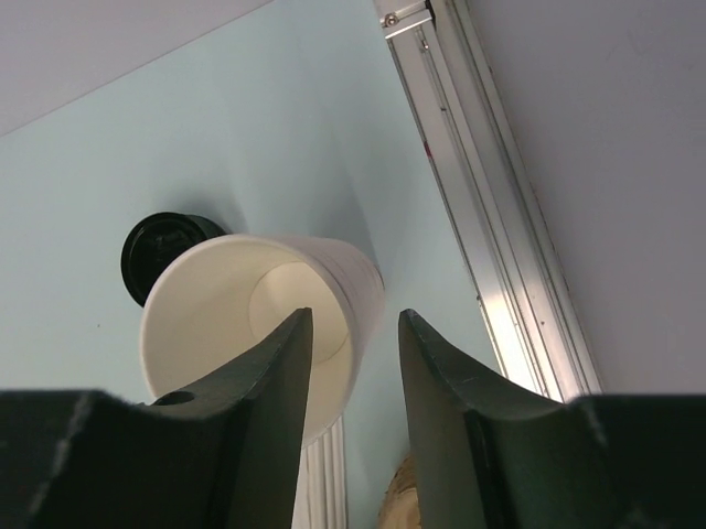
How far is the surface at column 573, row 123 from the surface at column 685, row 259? Approximately 10.6 cm.
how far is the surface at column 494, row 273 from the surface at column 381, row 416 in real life Approximately 16.4 cm.
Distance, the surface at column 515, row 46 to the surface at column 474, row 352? Approximately 24.1 cm.
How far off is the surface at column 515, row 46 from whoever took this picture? Approximately 30.7 cm.
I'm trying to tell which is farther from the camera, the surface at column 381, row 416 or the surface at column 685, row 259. The surface at column 381, row 416.
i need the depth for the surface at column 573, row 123 Approximately 26.1 cm.
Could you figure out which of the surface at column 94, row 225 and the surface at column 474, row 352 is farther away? The surface at column 94, row 225.
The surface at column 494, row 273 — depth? Approximately 38.2 cm.
